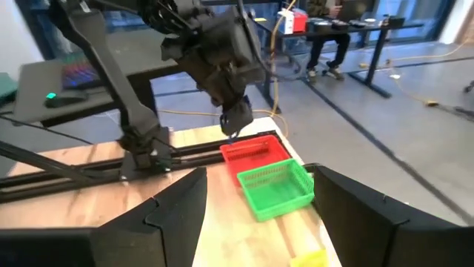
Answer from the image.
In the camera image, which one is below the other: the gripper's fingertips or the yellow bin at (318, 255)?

The yellow bin at (318, 255) appears below the gripper's fingertips in the camera image.

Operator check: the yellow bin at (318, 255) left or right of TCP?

Looks like right.

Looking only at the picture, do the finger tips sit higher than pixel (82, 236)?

Yes.

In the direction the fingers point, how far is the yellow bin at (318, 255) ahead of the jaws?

20.2 cm from the fingertips.

